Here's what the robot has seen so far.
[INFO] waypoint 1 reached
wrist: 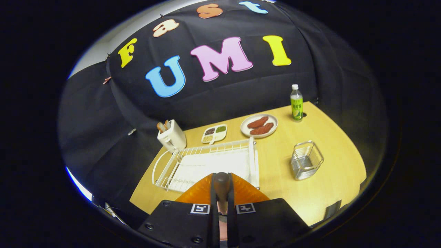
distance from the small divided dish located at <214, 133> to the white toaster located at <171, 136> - 0.252 meters
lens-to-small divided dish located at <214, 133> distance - 0.672 meters
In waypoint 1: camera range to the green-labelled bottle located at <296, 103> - 0.435 meters
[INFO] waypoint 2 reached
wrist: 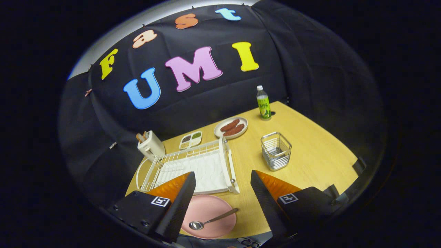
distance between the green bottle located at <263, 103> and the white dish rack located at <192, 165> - 0.484 meters
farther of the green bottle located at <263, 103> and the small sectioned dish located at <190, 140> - the small sectioned dish
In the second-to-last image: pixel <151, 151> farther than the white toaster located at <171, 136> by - 0.358 meters
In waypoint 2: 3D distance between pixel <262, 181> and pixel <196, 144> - 0.540 meters
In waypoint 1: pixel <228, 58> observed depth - 0.593 meters
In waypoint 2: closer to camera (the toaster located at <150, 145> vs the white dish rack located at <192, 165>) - the white dish rack
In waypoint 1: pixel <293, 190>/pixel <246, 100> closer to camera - pixel <293, 190>
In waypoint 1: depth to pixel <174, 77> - 0.662 meters
